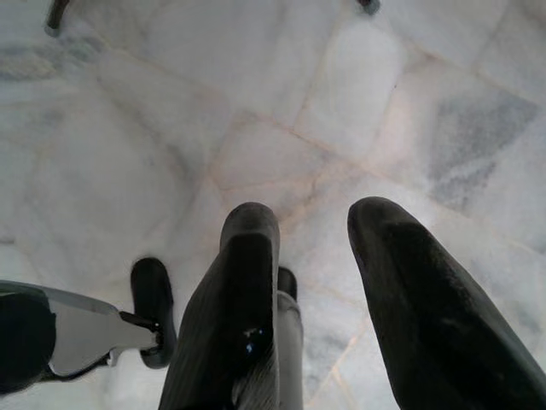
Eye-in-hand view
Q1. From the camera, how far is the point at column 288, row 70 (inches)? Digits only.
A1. 25.9

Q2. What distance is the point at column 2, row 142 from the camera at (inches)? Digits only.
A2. 26.4

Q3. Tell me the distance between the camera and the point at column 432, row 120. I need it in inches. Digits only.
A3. 25.3

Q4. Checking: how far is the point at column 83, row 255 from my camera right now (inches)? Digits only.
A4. 25.5

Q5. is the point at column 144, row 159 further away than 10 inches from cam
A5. yes

